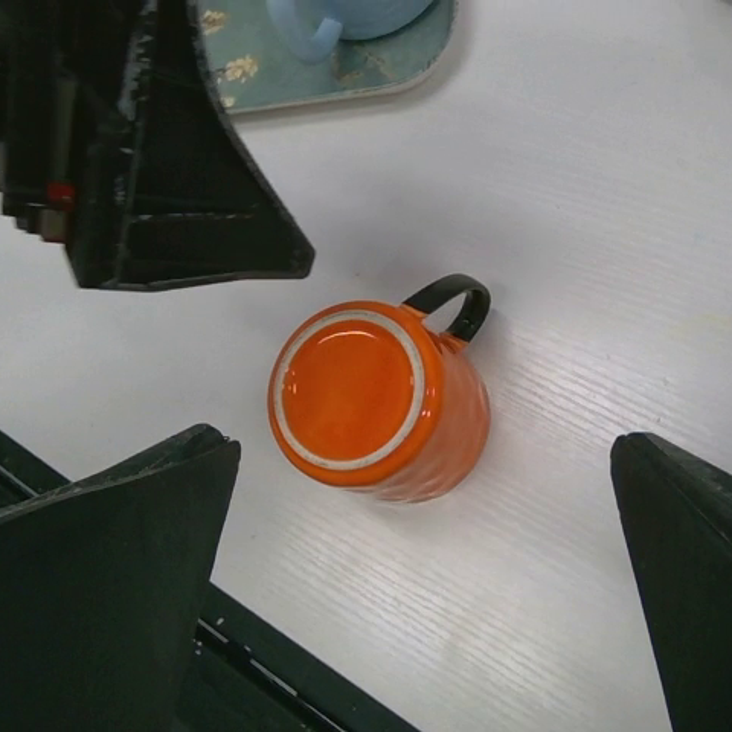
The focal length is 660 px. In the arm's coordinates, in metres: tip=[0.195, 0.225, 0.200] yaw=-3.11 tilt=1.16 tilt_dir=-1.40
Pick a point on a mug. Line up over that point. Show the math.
Mug: at (377, 392)
Spot straight below the gripper: (545, 499)
Gap right in the picture ~ -0.057 m
Gap up in the picture ~ 0.039 m
Picture right, in the arm's axes = (cos(yaw), sin(yaw)) = (cos(-3.11), sin(-3.11)) = (-1.000, -0.032)
Picture up, in the arm's axes = (-sin(yaw), cos(yaw)) = (0.032, -1.000)
Move = gap right * picture right + gap up * picture up = -0.057 * (-1.000, -0.032) + 0.039 * (0.032, -1.000) = (0.058, -0.037) m
New position = tip + move = (0.195, 0.225) + (0.058, -0.037) = (0.253, 0.188) m
Length of the move = sqrt(0.058**2 + (-0.037)**2) = 0.069 m
Lined up to begin with (within 0.02 m)? 0.069 >= 0.02, so no
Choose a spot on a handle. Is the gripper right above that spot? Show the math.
Handle: at (453, 285)
Spot straight below the gripper: (545, 499)
Gap right in the picture ~ -0.035 m
Gap up in the picture ~ 0.099 m
Picture right, in the arm's axes = (cos(yaw), sin(yaw)) = (cos(-3.11), sin(-3.11)) = (-1.000, -0.032)
Picture up, in the arm's axes = (-sin(yaw), cos(yaw)) = (0.032, -1.000)
Move = gap right * picture right + gap up * picture up = -0.035 * (-1.000, -0.032) + 0.099 * (0.032, -1.000) = (0.038, -0.098) m
New position = tip + move = (0.195, 0.225) + (0.038, -0.098) = (0.233, 0.127) m
Length of the move = sqrt(0.038**2 + (-0.098)**2) = 0.105 m
Lined up (within 0.02 m)? 0.105 >= 0.02, so no
